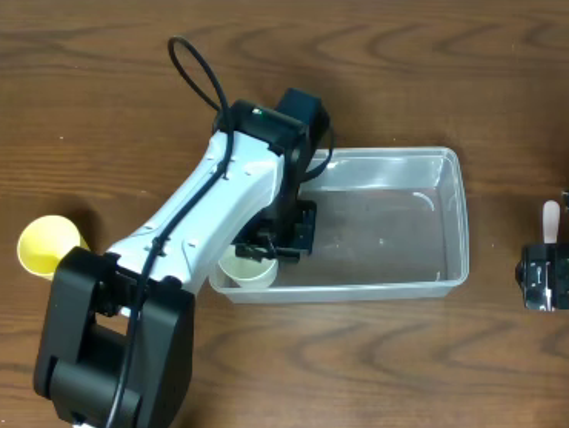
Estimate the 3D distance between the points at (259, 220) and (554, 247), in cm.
30.1
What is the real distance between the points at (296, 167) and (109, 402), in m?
0.257
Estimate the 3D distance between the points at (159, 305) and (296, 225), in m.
0.339
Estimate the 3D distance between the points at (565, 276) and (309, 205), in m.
0.284
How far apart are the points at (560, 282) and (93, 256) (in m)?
0.443
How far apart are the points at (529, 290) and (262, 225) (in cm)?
28.1
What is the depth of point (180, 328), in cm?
46.3
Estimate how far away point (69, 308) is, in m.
0.469
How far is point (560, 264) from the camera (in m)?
0.691
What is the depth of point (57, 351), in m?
0.480
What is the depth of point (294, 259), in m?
0.785
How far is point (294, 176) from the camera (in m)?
0.638
